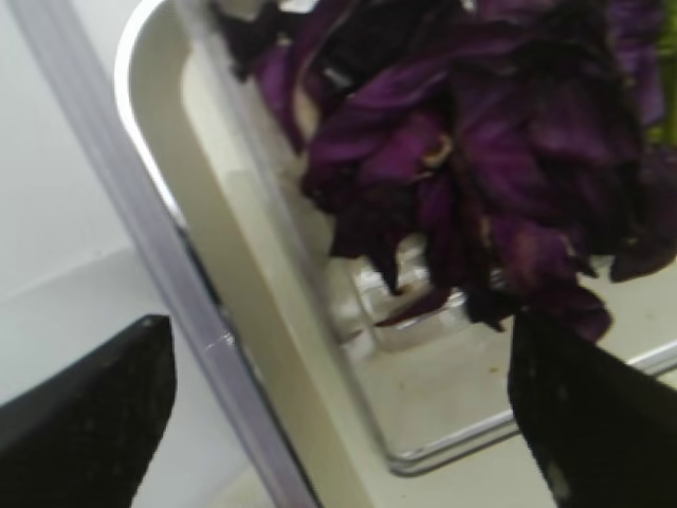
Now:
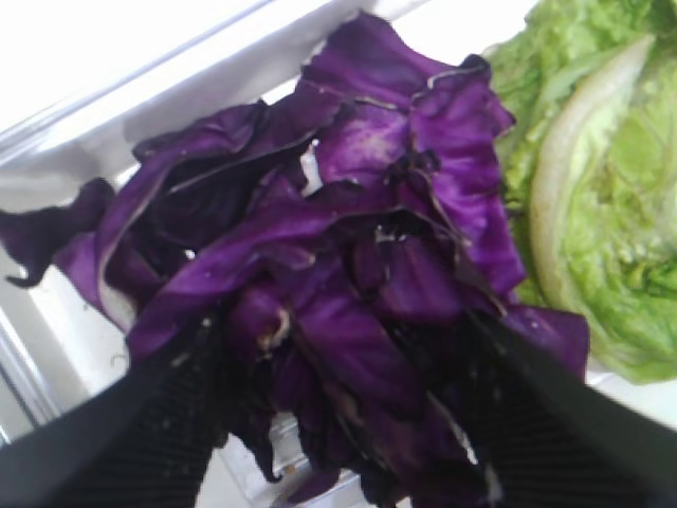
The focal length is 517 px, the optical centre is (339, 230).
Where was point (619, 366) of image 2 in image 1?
out of view
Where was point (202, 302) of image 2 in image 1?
[380, 115]
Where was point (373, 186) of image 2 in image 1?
[538, 25]
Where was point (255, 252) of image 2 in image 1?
[442, 70]
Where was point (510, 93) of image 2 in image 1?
out of view
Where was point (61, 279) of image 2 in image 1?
[222, 100]
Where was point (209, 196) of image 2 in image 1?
[391, 18]
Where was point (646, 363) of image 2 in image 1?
out of view
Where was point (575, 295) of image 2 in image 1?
out of view
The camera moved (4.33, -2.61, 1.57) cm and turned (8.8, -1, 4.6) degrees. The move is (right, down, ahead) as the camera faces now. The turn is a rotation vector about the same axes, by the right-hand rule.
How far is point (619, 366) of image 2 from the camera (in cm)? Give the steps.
Match in image 1: out of view, so can't triangulate
Depth by eye ≈ 13.8 cm
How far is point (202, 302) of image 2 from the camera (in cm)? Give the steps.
Match in image 1: (380, 115)
Lens distortion: small
With the camera's turn undone = (380, 115) rotated by (-8.8, 1, -4.6) degrees = (382, 193)
Parallax in x = 382 - 202 = 180 px
Pixels from centre = 382 - 339 = 43 px
Depth = (focal length * move right - pixels from centre * move ahead) / parallax = (517 * 4.33 - 43 * 1.57) / 180 = (2238.61 - 67.51) / 180 = 2171.1 / 180 = 12.1 cm
